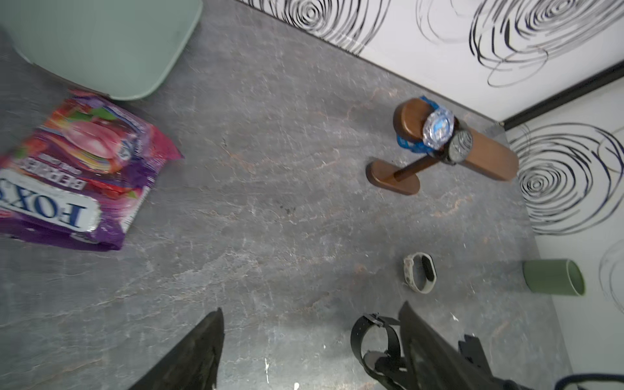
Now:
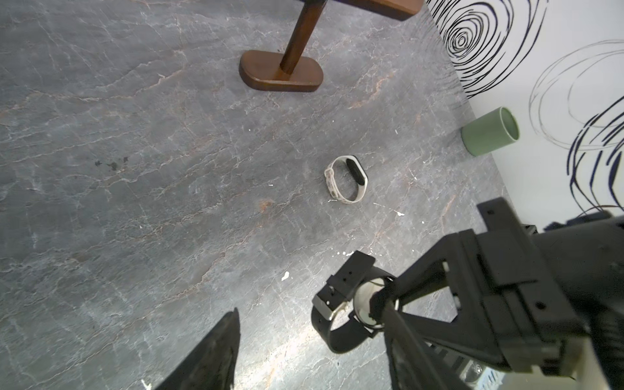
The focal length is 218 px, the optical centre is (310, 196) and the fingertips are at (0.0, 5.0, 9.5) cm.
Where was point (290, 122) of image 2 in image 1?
[389, 213]
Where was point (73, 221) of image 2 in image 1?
[262, 237]
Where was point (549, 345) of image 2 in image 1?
out of view
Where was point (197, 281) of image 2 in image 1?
[309, 306]
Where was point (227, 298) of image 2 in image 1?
[322, 327]
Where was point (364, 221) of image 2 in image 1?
[424, 311]
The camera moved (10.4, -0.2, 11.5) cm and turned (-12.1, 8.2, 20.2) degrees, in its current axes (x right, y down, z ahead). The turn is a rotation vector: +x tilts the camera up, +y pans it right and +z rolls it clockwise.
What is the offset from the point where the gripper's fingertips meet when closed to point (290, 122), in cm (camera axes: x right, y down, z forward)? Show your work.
Match in image 1: (389, 213)
Lens distortion: small
With the camera's turn undone = (389, 213) rotated by (12.1, -8.2, -20.2) degrees = (350, 145)
Shift in x = 350 − 290 = 60 px
Pixels from centre = 350 − 310 = 40 px
Depth = (focal length × move right − pixels from centre × move ahead) ÷ shift = (218 × 10.4 − 40 × 11.5) ÷ 60 = (2267.2 − 460) ÷ 60 = 1807.2 ÷ 60 = 30.1 cm
Right of the camera ≈ -2.7 cm
Down from the camera ≈ -9.7 cm
Offset = (right, down, depth) − fingertips = (-2.7, -9.7, 30.1) − (0.0, 5.0, 9.5) = (-2.7, -14.7, 20.6) cm
Between the fingers? no
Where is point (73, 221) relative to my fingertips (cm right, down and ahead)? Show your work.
Match in image 1: (262, 237)
Lens distortion: small
With the camera's turn undone = (262, 237) rotated by (12.1, -8.2, -20.2) degrees = (240, 212)
Shift in x = 240 − 73 = 167 px
Pixels from centre = 240 − 310 = -70 px
Depth = (focal length × move right − pixels from centre × move ahead) ÷ shift = (218 × 10.4 − (-70) × 11.5) ÷ 167 = (2267.2 − (-805)) ÷ 167 = 3072.2 ÷ 167 = 18.4 cm
Right of the camera ≈ -20.0 cm
Down from the camera ≈ 1.9 cm
Offset = (right, down, depth) − fingertips = (-20.0, 1.9, 18.4) − (0.0, 5.0, 9.5) = (-20.0, -3.1, 8.9) cm
Between the fingers? no
